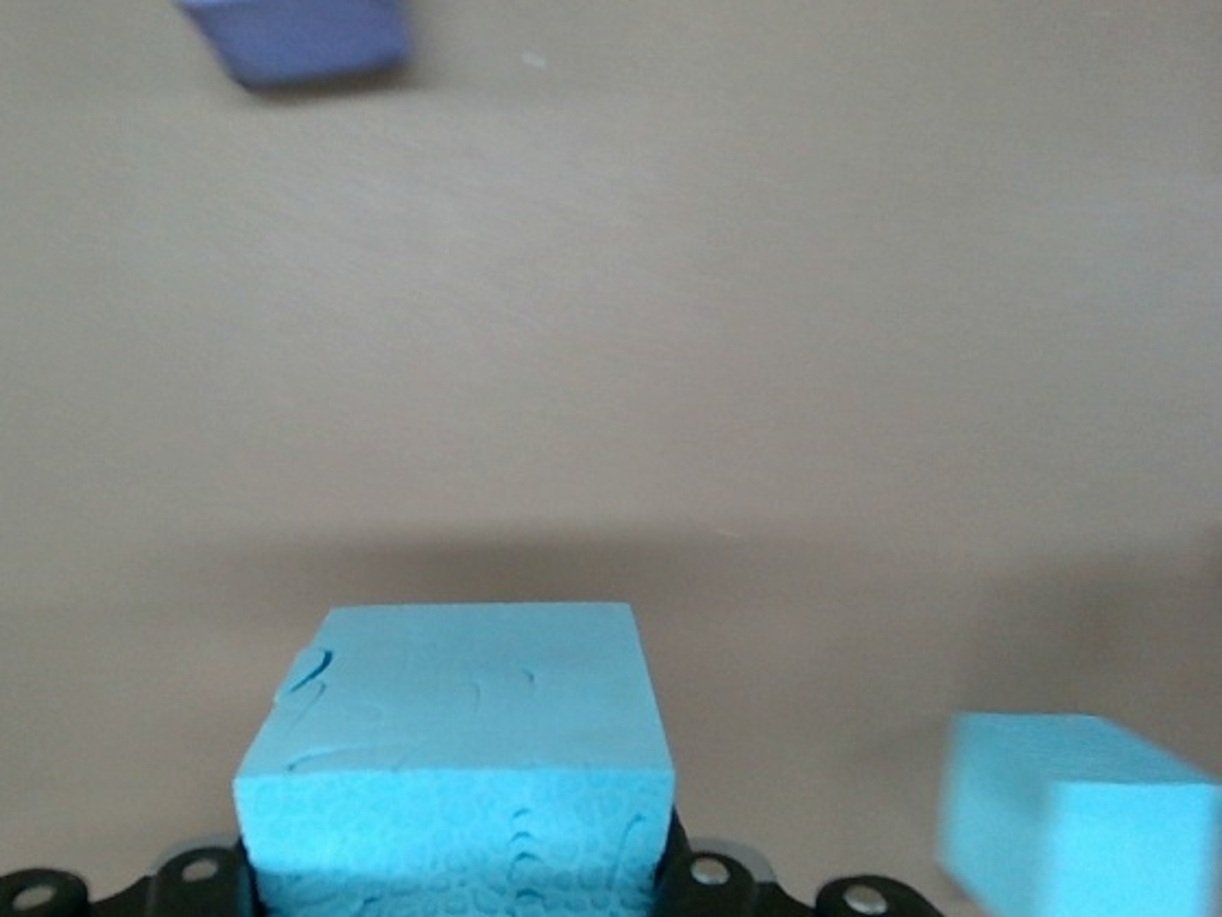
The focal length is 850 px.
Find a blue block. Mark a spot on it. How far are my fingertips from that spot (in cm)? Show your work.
Where the fingertips would meet: pixel (477, 794), depth ≈ 16.4 cm
Blue block: pixel (293, 12), depth ≈ 23.5 cm
Forward = object depth - fingertip depth = 23.5 - 16.4 = 7.1 cm
Right of the fingertips ≈ -5.6 cm
Down from the fingertips ≈ -19.2 cm
Distance = sqrt(forward^2 + right^2 + down^2) = sqrt(7.1^2 + (-5.6)^2 + (-19.2)^2) = 21.2 cm
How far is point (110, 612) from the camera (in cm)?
29.9
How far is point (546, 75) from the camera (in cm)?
28.8
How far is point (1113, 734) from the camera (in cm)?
30.2
